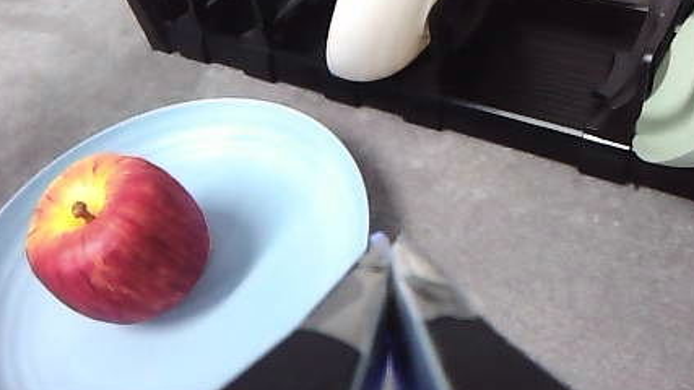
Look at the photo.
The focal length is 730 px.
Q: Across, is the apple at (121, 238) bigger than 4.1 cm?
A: yes
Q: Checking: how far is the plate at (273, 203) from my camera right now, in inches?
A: 14.8 in
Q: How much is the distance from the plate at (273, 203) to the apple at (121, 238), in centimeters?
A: 9.1 cm
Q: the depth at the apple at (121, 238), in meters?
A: 0.300 m
